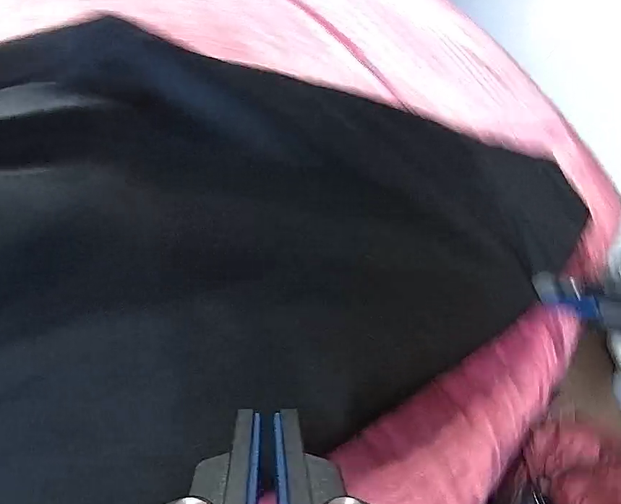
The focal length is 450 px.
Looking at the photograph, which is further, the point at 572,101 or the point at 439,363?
the point at 572,101

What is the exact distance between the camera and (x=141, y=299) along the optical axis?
0.167m

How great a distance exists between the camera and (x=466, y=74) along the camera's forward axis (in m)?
0.690

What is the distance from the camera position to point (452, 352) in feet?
0.844

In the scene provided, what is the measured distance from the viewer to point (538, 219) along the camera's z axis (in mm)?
444

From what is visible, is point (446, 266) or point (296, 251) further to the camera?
point (446, 266)

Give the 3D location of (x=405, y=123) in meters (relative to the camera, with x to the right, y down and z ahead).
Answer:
(0.086, -0.116, 0.382)

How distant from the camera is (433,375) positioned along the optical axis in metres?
0.241

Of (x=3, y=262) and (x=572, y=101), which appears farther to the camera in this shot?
(x=572, y=101)

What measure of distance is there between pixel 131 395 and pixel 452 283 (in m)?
0.220

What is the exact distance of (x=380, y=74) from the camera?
44.3 cm

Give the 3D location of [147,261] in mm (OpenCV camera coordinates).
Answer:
(-68, 3, 178)

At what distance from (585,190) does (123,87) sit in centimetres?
91.4

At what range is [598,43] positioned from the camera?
1.468 meters

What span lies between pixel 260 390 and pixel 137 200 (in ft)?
0.335

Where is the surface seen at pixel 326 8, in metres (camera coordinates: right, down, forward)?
(0.026, -0.306, 0.498)

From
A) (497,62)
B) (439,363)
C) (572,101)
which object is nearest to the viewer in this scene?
(439,363)

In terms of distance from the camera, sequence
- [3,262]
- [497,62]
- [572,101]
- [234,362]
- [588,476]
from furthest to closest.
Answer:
[572,101]
[497,62]
[588,476]
[234,362]
[3,262]

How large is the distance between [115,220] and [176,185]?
0.137 feet

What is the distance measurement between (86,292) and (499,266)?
0.309 meters

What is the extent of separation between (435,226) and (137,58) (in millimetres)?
234

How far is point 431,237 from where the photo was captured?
30.6cm

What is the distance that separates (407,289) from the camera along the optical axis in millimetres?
259
